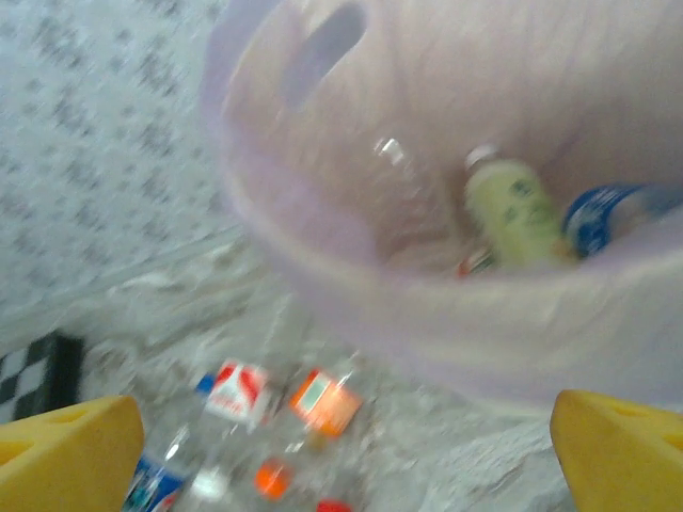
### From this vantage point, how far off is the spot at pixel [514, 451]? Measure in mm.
344 mm

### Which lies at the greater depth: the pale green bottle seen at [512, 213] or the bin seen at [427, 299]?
The pale green bottle

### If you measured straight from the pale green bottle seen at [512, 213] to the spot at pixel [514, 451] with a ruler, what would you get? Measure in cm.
19.8 cm

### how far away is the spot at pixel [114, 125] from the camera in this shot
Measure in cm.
47.0 cm

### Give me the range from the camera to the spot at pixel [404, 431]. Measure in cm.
38.5 cm

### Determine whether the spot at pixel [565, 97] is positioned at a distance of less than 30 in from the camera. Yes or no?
Yes

